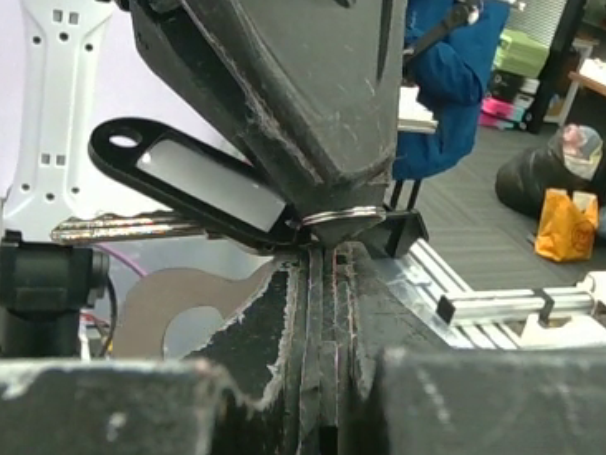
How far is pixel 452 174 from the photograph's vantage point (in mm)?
3718

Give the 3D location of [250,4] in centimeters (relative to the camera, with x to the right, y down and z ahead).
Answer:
(-0.9, -3.9, 11.1)

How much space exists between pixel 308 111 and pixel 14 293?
47.3cm

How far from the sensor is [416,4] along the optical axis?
1.484 meters

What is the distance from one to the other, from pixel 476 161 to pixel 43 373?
164.38 inches

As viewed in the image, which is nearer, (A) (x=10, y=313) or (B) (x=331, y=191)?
(B) (x=331, y=191)

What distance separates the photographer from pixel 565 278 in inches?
112.06

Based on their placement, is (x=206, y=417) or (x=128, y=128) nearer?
(x=206, y=417)

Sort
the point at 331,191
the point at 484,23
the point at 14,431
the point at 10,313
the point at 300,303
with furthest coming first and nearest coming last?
the point at 484,23 > the point at 10,313 > the point at 331,191 > the point at 300,303 > the point at 14,431

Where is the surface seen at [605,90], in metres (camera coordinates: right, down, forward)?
(1.329, -0.601, 2.741)

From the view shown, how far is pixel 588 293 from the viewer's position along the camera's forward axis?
896 mm

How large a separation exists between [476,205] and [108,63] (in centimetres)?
283.4

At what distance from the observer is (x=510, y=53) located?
441.4cm

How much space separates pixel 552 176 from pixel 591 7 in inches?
74.85

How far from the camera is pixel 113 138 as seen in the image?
0.513 ft

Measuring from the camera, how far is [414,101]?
4.917 feet

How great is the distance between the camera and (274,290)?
10.7 centimetres

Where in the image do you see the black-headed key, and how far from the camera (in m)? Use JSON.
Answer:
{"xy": [181, 169], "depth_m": 0.151}
